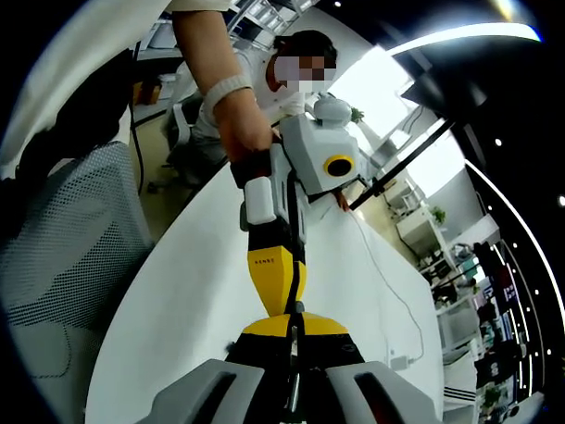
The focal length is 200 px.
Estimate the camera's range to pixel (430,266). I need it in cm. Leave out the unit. 297.9
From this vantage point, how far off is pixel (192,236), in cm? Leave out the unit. 28.6
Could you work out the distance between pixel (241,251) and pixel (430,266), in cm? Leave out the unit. 411.5
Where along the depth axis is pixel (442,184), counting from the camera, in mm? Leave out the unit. 3773
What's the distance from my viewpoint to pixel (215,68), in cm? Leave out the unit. 17.9
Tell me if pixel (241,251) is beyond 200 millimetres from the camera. Yes
